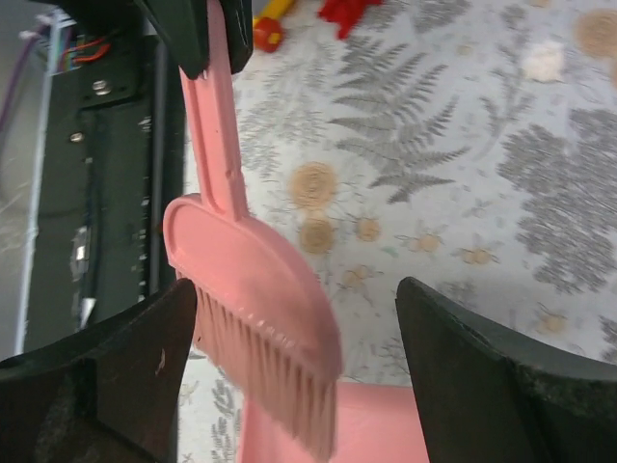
The brush @ (246, 261) sits 16.3 centimetres from the camera.
Relative to the camera, the point at (15, 97) sits at a depth of 43.8 centimetres.
Between the point at (75, 437) and the point at (41, 147), the one that lies farther from the camera is the point at (41, 147).
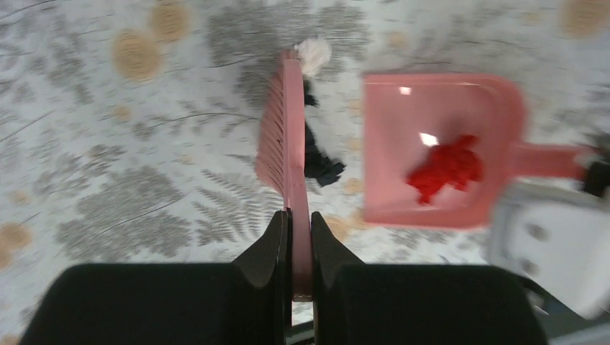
The desk @ (144, 215) sits 31.4 centimetres from the camera.
Relative to the camera, the dustpan @ (403, 126) sits at a depth of 27.9 centimetres.
Between the dark paper scrap @ (321, 159) and the point at (311, 31), the one that lies farther from the camera is the dark paper scrap @ (321, 159).
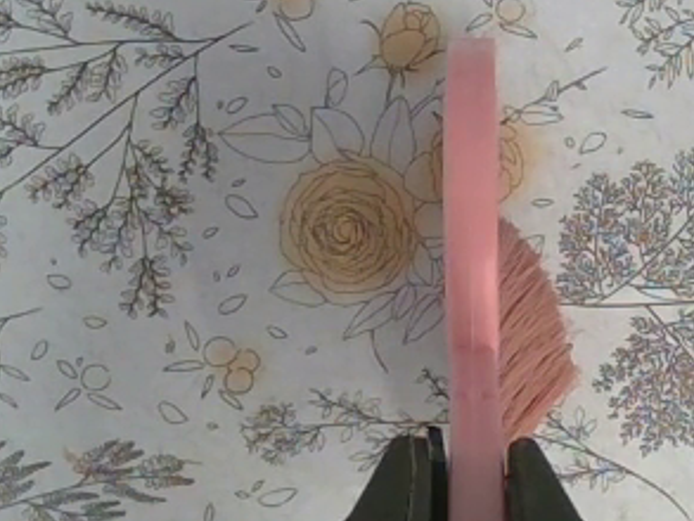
The point at (221, 316) sits 30.0 centimetres from the camera.
Relative to the camera, the point at (392, 138) sits at a depth of 29.4 centimetres.
